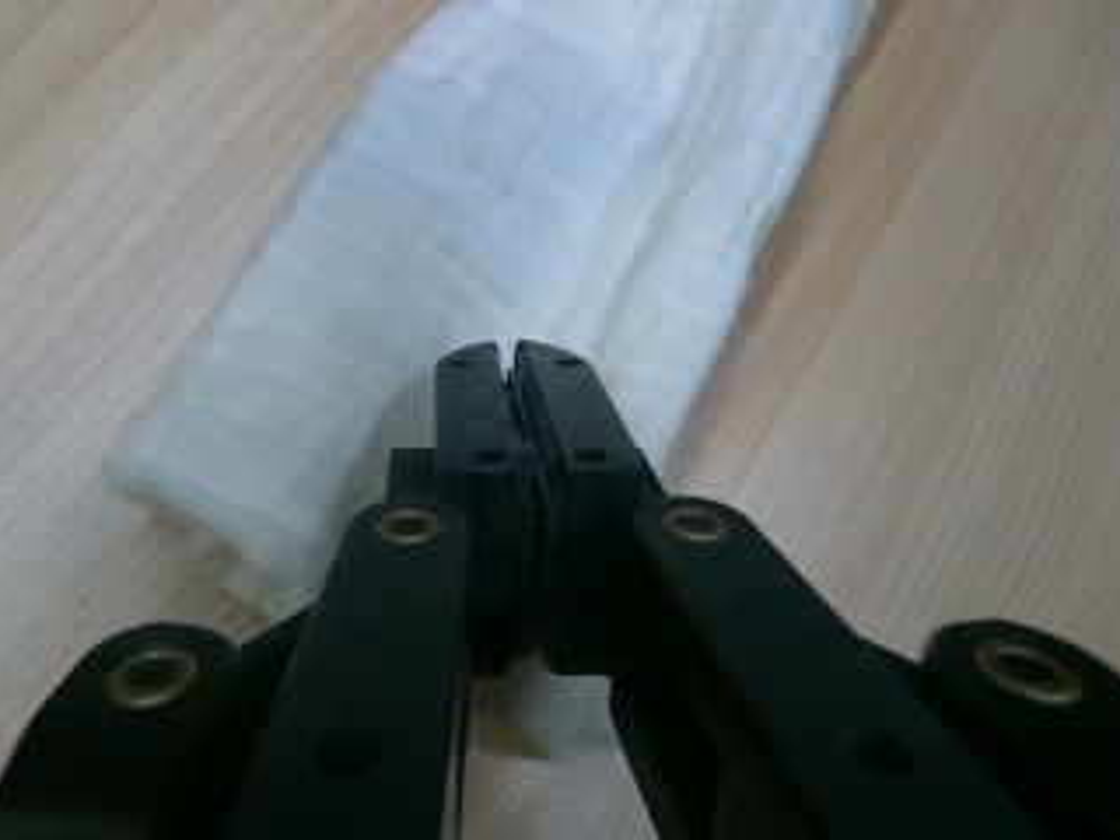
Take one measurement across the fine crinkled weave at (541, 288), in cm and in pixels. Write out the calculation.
Physical span ≈ 7.7 cm
Edges: (334, 143), (696, 396)
Apparent span = sqrt((696 - 334)^2 + (396 - 143)^2) = 442 px
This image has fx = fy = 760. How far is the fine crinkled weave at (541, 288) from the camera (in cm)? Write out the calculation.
Depth = focal length * physical span / apparent span = 760 * 7.7 / 442 = 13.2 cm
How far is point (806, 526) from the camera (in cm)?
12.7
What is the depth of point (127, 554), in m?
0.110
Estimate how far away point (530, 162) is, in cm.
13.1
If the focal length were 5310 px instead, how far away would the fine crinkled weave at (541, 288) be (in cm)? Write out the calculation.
Depth = focal length * physical span / apparent span = 5310 * 7.7 / 442 = 92.5 cm
